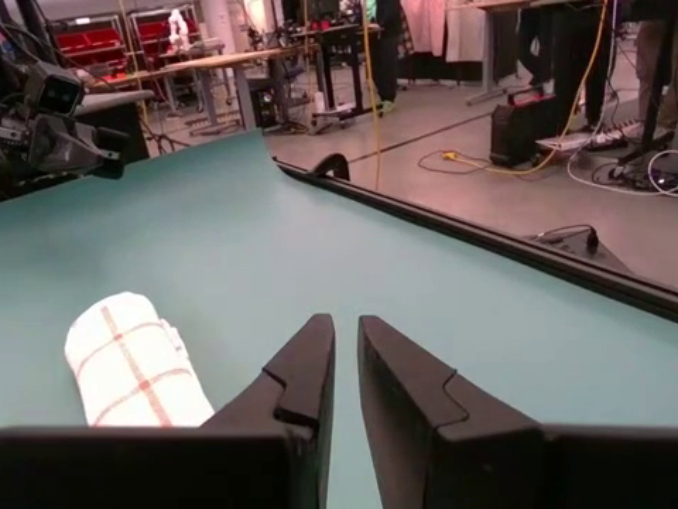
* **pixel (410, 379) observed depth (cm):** 7.5
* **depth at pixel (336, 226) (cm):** 58.5
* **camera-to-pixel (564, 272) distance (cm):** 43.0
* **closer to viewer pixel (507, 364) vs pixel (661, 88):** pixel (507, 364)
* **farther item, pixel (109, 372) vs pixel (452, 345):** pixel (452, 345)
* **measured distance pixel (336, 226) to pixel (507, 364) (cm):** 29.7
